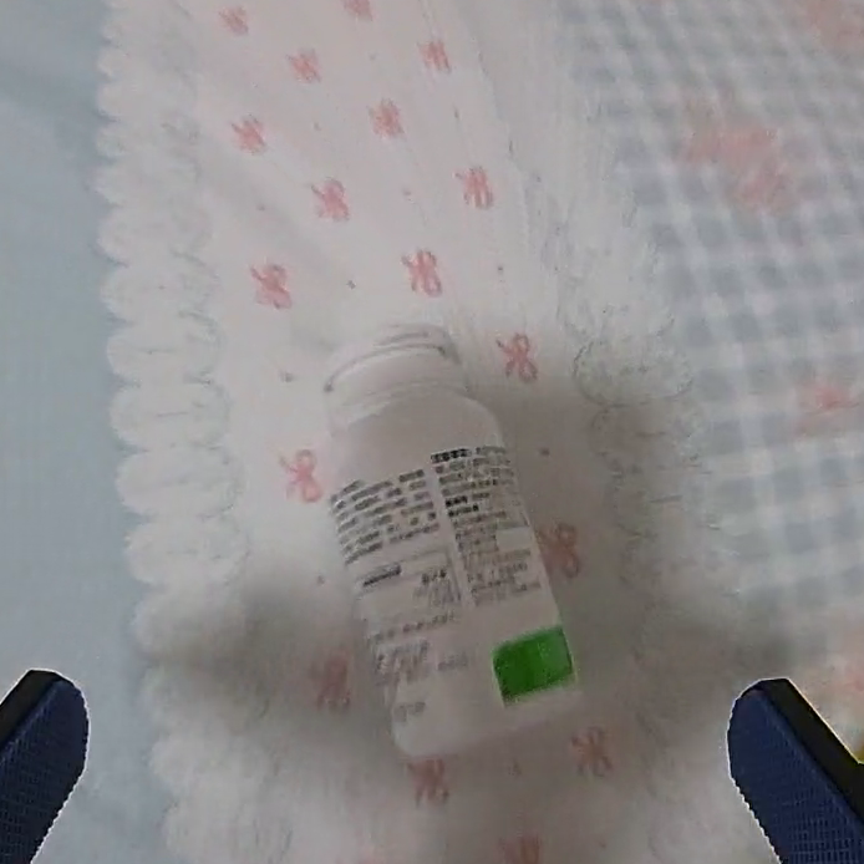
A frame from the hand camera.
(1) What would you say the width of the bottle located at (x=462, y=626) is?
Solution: ~1.7 inches.
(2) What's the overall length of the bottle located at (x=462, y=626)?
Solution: ~3.7 inches.
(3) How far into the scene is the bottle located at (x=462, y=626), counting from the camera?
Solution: ~6.0 inches.
